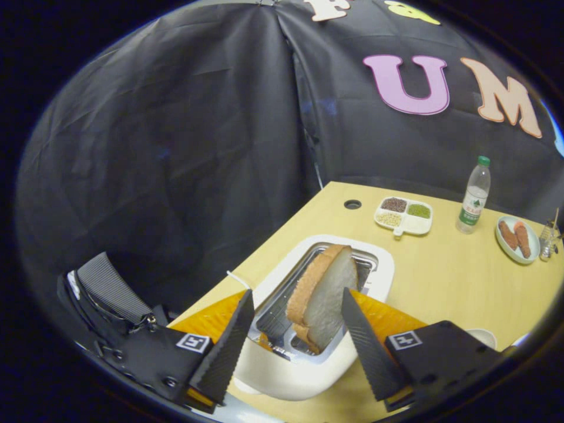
camera range to the surface at x=348, y=343 (cm): 11
distance camera to the surface at x=173, y=140 (cm): 53
the surface at x=306, y=193 depth value (cm): 90
nearest pick (the surface at x=256, y=153, the surface at x=262, y=300): surface at x=262, y=300
camera range to the surface at x=338, y=121 (cm): 72
the surface at x=374, y=242 depth from viewpoint (cm): 40
